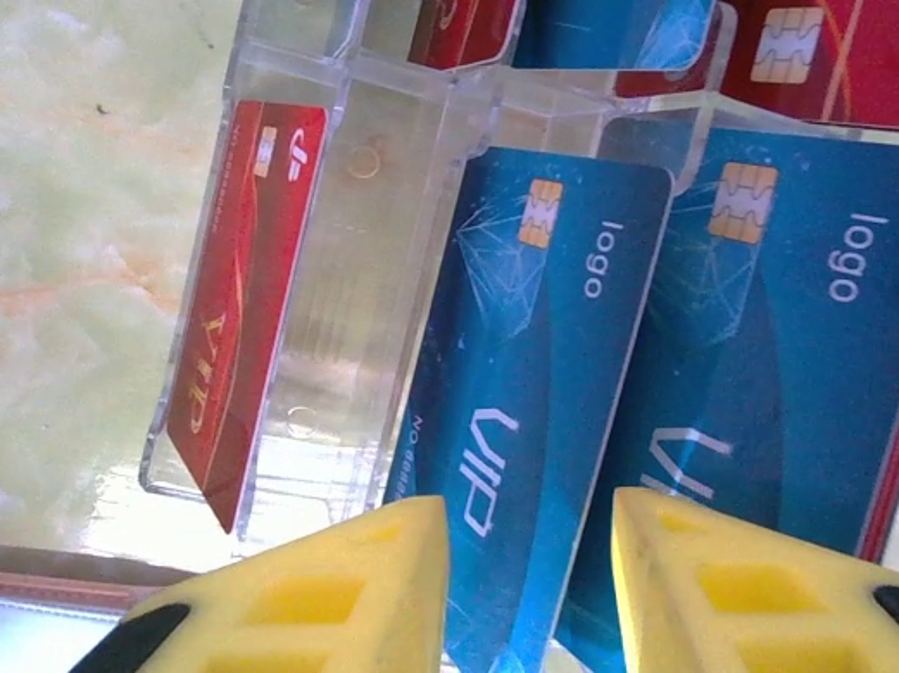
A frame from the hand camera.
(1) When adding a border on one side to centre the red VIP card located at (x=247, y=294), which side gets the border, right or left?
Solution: Left
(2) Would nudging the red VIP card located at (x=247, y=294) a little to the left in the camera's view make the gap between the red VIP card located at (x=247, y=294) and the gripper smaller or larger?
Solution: Larger
